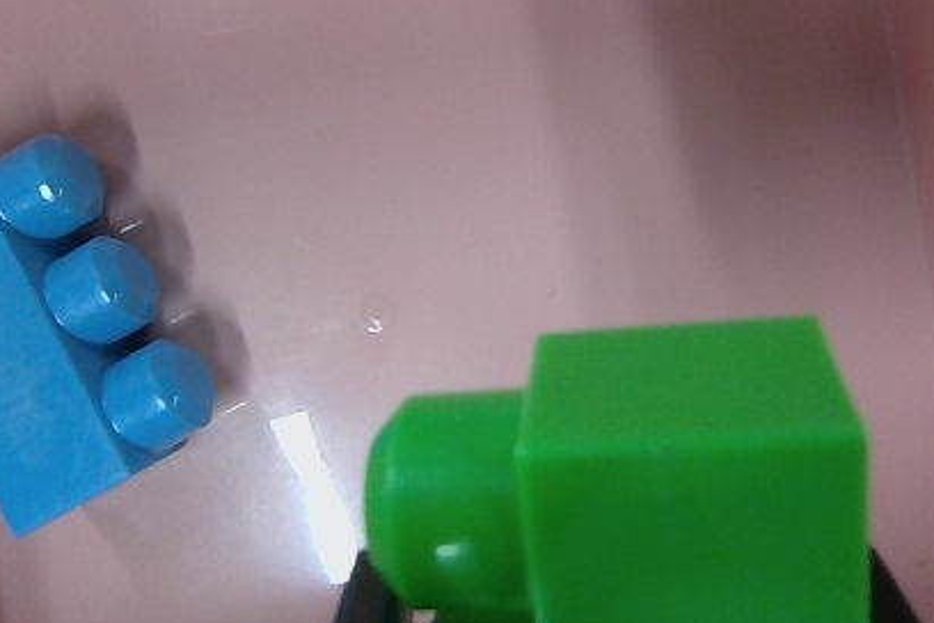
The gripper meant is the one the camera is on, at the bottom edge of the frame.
TCP lateral offset to the blue block at (58, 415):
5 in left
remaining fingertip advance to the blue block at (58, 415):
4 in
Cam-frame TCP up/down to face the green block at (632, 537):
Up
viewer distance to the green block at (632, 537):
5 in
